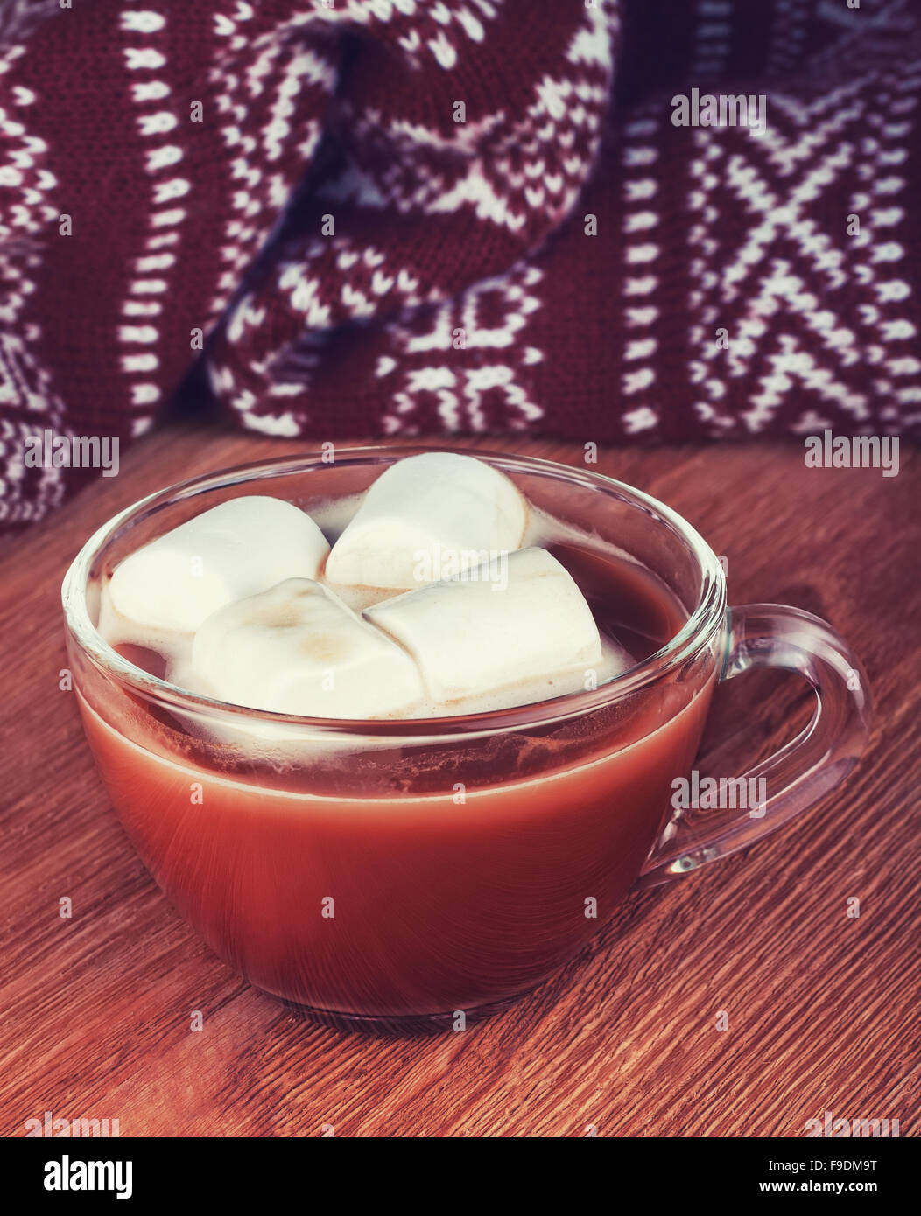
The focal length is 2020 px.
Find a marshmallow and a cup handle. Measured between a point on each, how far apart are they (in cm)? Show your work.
Marshmallow: at (495, 629), depth ≈ 29.1 cm
Cup handle: at (793, 758), depth ≈ 33.1 cm
Offset across the image ≈ 5.4 cm
Depth offset = 33.1 − 29.1 = 4.0 cm
Straight-line distance = √(offset across the image² + depth offset²) = √(5.4² + 4.0²) = 6.7 cm
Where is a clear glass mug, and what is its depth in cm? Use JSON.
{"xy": [440, 798], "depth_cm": 28.0}
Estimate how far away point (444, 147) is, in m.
0.48
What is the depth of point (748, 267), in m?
0.49
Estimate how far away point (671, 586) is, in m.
0.33
